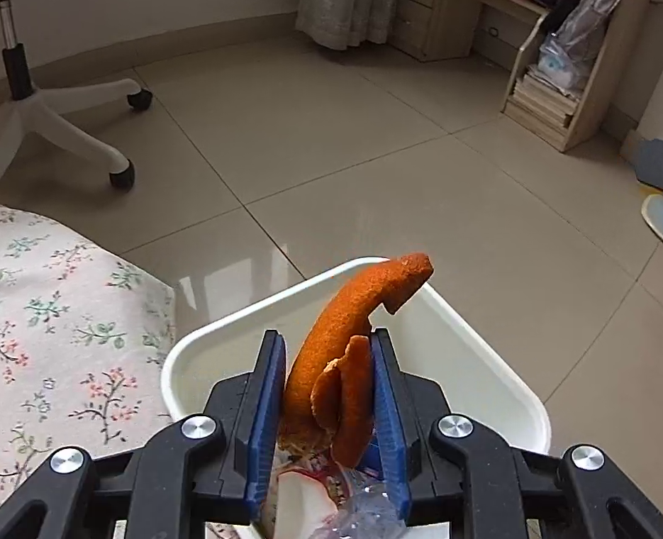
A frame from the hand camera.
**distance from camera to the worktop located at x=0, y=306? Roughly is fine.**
About 288 millimeters

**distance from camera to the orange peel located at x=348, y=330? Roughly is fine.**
About 111 millimeters

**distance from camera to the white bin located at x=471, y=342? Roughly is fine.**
About 327 millimeters

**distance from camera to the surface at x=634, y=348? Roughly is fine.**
About 664 millimeters

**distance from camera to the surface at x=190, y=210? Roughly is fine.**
About 762 millimeters

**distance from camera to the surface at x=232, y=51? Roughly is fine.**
About 1257 millimeters

